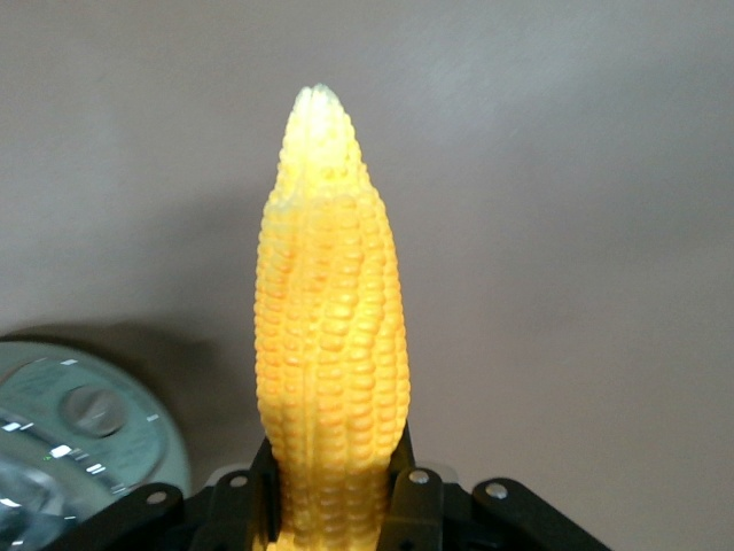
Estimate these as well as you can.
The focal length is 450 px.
**Question:** Could you check which is nearer to the camera, the corn at [329, 344] or the surface at [578, 370]?
**Answer:** The corn at [329, 344].

**Question:** Could you check which is nearer to the camera, the surface at [525, 366] or the surface at [232, 162]?
**Answer:** The surface at [232, 162].

**Question:** Could you check which is nearer to the camera, the surface at [304, 223] or the surface at [653, 138]?
**Answer:** The surface at [304, 223].

